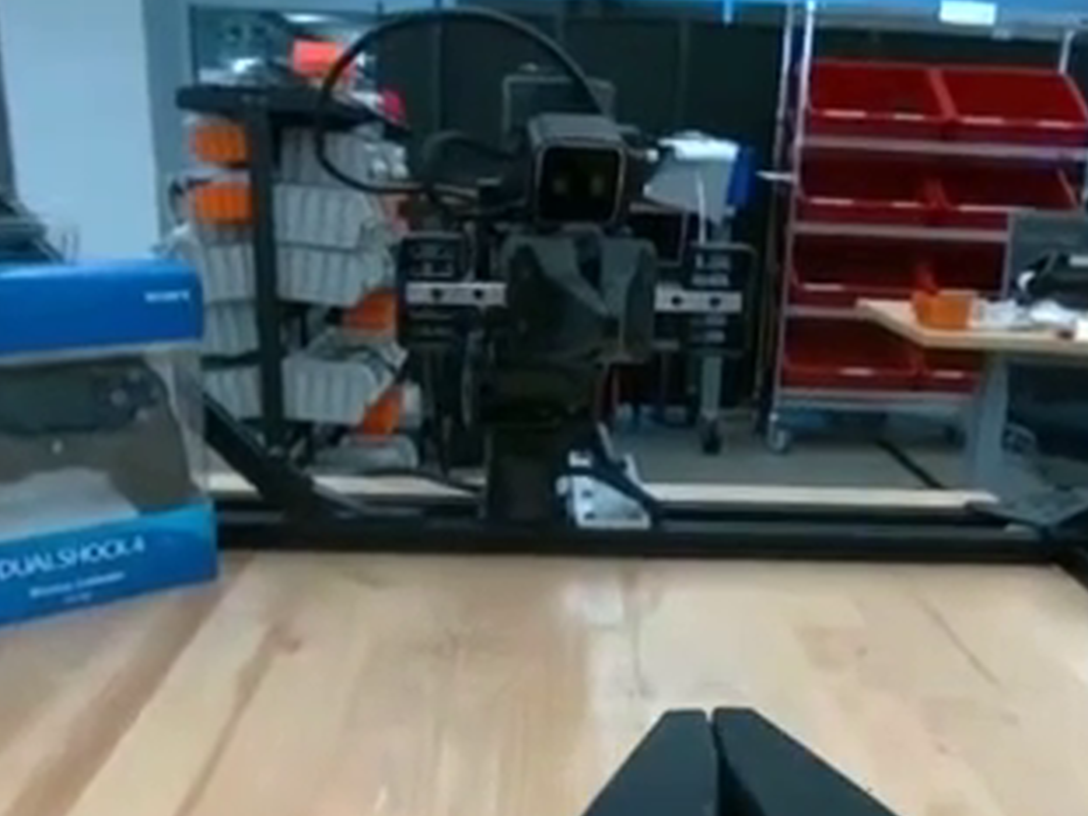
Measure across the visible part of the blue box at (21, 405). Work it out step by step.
Real size ≈ 18.2 cm
Edge pixels: (13, 267), (35, 613)
Apparent size = √((35 - 13)² + (613 - 267)²) = 347 px
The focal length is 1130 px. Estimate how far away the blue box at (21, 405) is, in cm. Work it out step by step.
Depth = focal length × real size / apparent size = 1130 × 18.2 / 347 = 59.3 cm
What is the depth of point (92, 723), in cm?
50.1
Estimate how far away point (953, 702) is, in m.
0.552
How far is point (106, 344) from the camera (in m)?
0.596
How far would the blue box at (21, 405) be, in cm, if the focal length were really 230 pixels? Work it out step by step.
Depth = focal length × real size / apparent size = 230 × 18.2 / 347 = 12.1 cm
